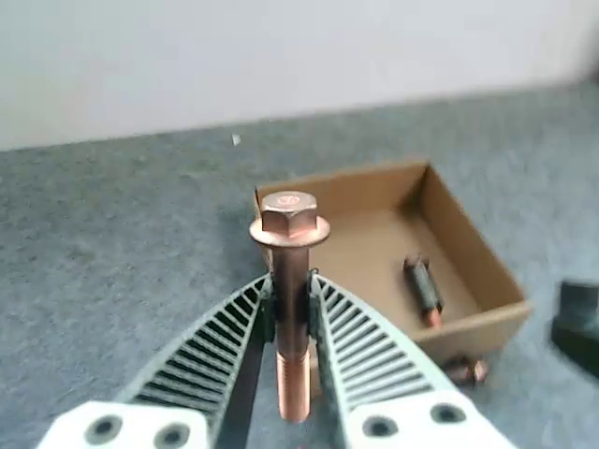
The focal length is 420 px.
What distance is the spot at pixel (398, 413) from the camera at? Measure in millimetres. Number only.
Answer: 73
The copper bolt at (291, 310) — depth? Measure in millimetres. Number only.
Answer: 120
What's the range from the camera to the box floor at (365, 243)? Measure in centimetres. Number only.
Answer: 36.6
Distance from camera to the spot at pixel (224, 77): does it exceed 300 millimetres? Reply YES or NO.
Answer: YES.
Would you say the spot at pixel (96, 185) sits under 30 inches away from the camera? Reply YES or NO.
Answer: YES.
